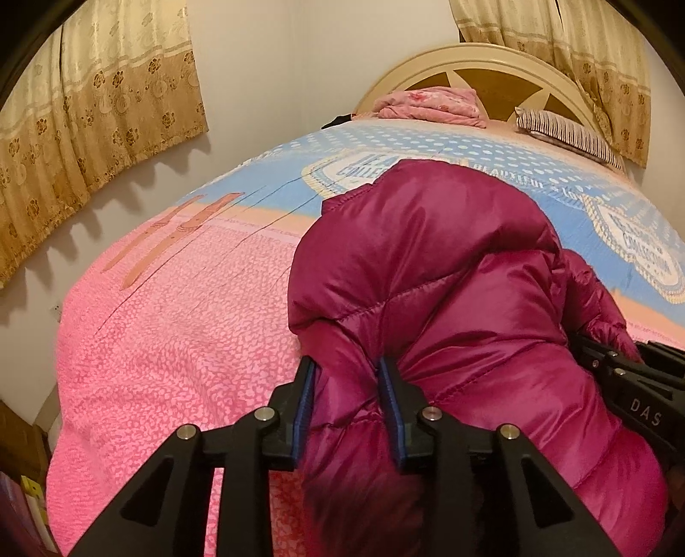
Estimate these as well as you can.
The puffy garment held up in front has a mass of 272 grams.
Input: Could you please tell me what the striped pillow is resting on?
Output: The striped pillow is on the bed, near the headboard.
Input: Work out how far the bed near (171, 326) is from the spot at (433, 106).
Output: around 134.4 cm
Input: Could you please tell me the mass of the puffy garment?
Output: The puffy garment has a mass of 272 grams.
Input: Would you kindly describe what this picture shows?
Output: Black gripper jaws are at a puffy magenta garment in front of a bed with a pink and blue cover, with patterned curtains hanging on the walls behind.
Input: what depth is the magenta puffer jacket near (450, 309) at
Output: around 10.9 cm
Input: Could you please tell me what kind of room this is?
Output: A bedroom.
